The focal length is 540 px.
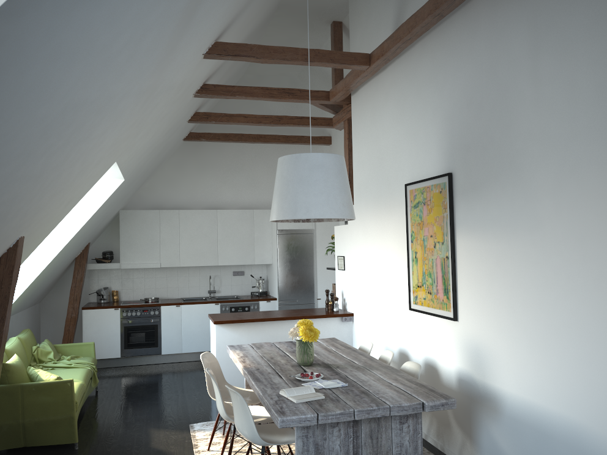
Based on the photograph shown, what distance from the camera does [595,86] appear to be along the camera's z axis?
9.58 ft

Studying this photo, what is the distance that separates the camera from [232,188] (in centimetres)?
934

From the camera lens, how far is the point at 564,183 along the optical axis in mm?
3148

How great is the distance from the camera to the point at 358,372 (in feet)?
13.4

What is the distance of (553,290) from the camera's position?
3247mm

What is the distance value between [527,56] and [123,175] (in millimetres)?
4478

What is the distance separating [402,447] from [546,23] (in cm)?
278

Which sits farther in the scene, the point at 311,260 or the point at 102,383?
the point at 311,260

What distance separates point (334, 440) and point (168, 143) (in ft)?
17.4

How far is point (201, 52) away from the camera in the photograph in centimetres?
479

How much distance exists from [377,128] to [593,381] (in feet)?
11.6

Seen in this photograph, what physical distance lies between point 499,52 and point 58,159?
300cm

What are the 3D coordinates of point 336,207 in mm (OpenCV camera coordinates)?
(249, -156, 4123)

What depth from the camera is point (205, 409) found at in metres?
5.88

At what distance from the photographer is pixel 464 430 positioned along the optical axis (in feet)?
13.8

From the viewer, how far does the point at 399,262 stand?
530 centimetres

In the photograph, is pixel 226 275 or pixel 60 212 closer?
pixel 60 212

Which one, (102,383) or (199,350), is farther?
(199,350)

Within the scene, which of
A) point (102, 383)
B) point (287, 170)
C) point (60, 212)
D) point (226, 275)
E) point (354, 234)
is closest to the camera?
point (287, 170)

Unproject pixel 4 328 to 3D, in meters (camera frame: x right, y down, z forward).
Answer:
(-2.19, 0.74, 3.99)

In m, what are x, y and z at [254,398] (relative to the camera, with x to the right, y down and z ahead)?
(-0.43, 1.51, 4.79)

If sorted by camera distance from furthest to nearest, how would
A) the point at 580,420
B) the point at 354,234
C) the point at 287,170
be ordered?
the point at 354,234 > the point at 287,170 > the point at 580,420

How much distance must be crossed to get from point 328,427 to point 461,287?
5.22ft
